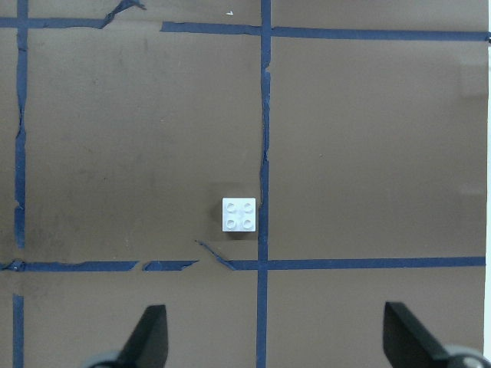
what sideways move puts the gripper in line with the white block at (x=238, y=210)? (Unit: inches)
Left by 0.8 in.

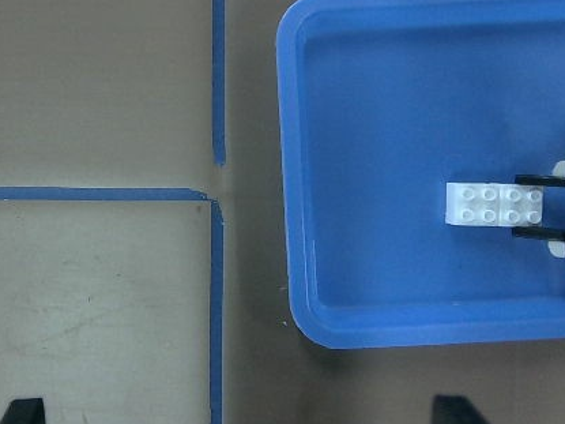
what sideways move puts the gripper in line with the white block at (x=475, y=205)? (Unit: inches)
Right by 7.9 in.

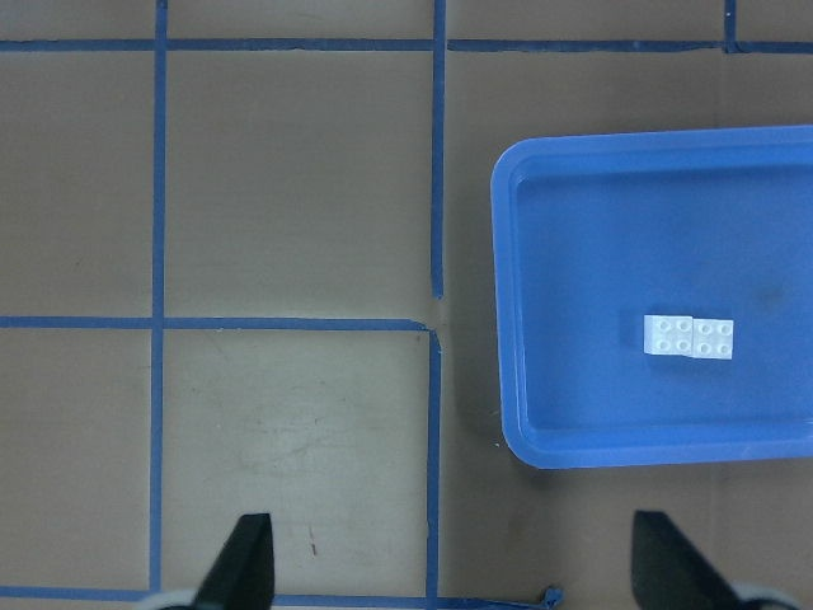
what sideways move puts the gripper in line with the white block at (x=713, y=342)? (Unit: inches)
Right by 9.1 in.

